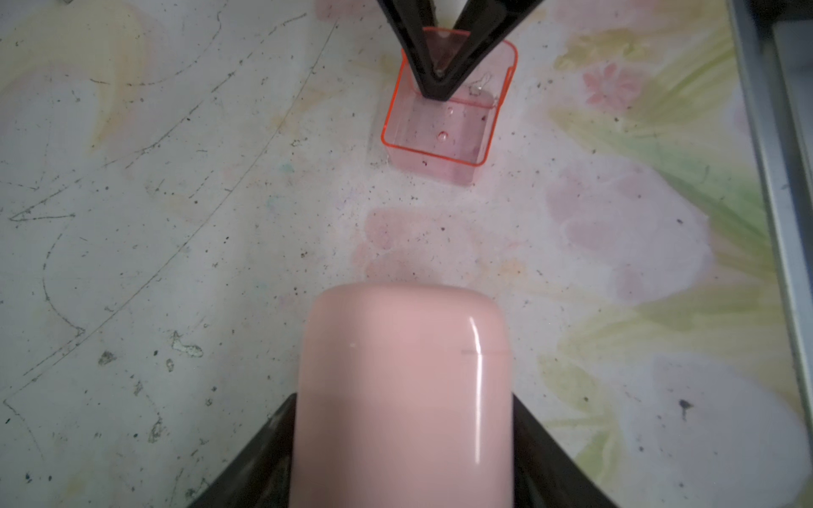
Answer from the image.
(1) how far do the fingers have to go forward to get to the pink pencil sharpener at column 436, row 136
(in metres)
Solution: 0.110 meters
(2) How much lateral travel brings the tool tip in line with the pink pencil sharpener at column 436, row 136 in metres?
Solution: 0.020 meters to the right
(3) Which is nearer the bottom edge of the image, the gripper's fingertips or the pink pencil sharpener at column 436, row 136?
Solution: the gripper's fingertips
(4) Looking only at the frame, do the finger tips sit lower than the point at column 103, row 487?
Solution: no
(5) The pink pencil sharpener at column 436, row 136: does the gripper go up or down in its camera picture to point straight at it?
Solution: up
